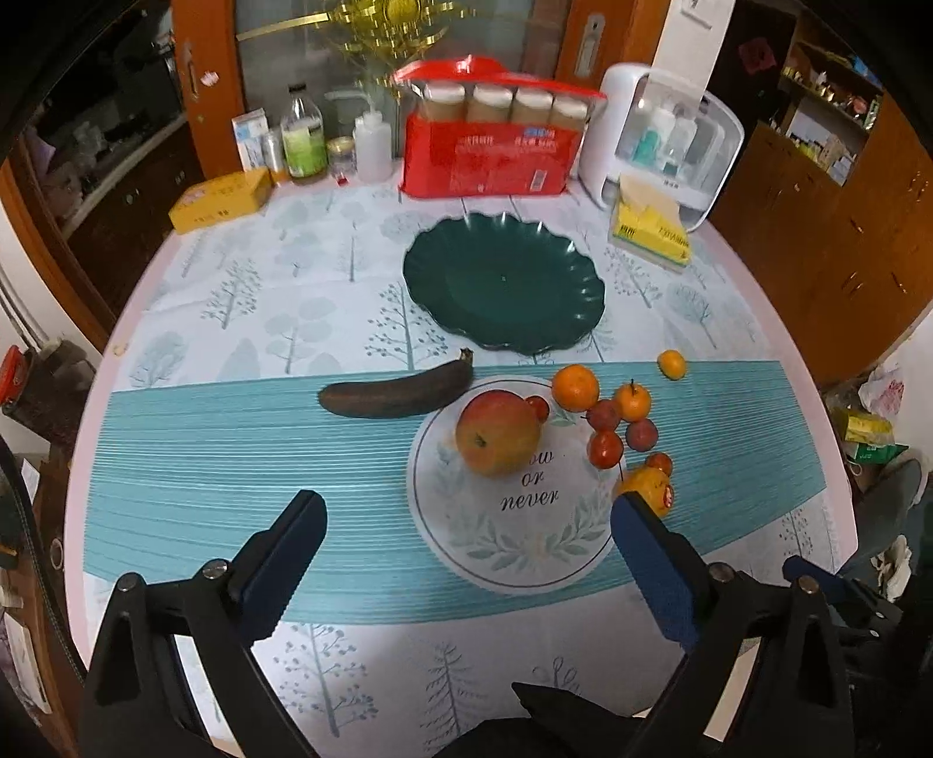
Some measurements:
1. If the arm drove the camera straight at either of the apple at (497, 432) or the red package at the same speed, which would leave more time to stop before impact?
the red package
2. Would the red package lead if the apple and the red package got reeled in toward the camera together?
no
